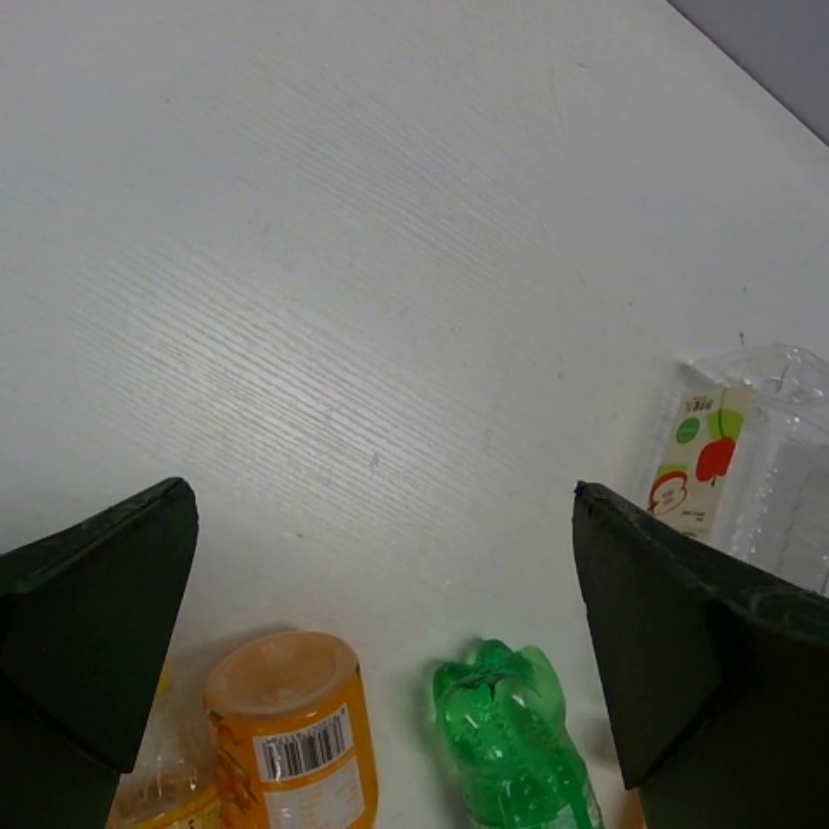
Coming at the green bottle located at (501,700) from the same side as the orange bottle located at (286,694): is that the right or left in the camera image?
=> left
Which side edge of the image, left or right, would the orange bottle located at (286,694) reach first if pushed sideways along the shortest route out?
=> left
